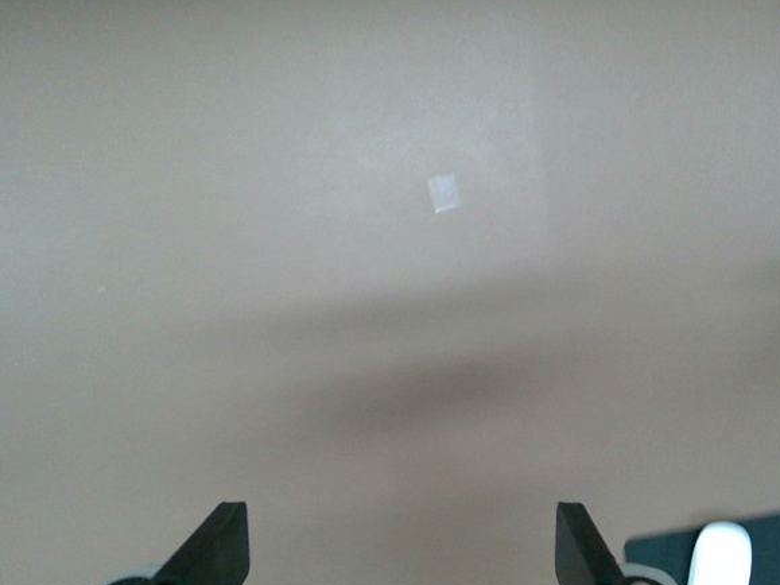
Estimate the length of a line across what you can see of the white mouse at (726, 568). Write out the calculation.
Physical size ≈ 6.3 cm
Edge pixels: (690, 563), (751, 573)
Size in pixels = √((751 − 690)² + (573 − 563)²) = 62 px
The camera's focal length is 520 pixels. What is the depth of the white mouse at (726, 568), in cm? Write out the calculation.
Depth = focal length × physical size / size in pixels = 520 × 6.3 / 62 = 52.8 cm
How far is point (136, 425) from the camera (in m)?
0.503
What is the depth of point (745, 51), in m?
0.455
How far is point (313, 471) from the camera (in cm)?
51.9
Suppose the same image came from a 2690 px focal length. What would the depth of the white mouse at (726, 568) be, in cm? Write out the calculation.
Depth = focal length × physical size / size in pixels = 2690 × 6.3 / 62 = 273.3 cm
